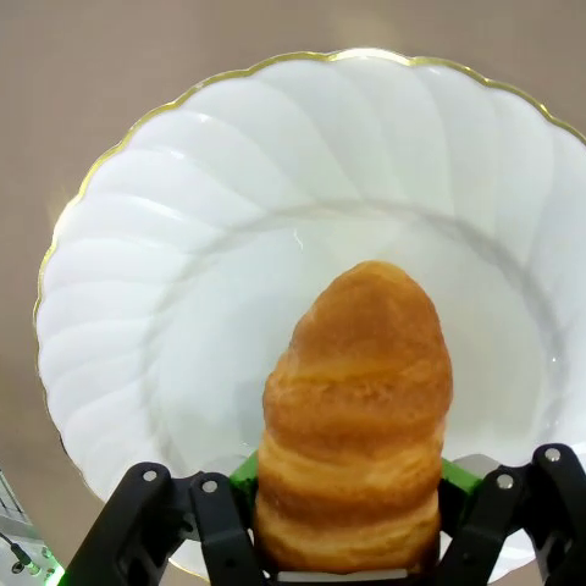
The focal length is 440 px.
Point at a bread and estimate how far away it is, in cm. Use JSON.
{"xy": [354, 404], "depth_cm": 8.9}
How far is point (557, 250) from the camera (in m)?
0.110
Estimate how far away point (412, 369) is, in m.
0.092
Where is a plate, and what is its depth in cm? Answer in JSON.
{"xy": [172, 244], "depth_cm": 11.9}
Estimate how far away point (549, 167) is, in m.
0.100
